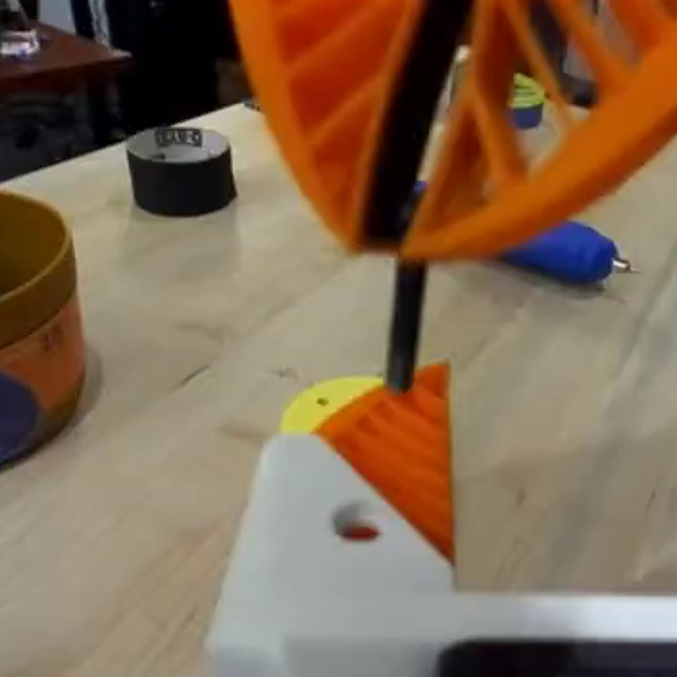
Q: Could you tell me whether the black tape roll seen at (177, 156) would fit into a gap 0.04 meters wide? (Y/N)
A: N
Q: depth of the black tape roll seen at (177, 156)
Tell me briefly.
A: From the lens, the black tape roll seen at (177, 156) is about 0.588 meters away.
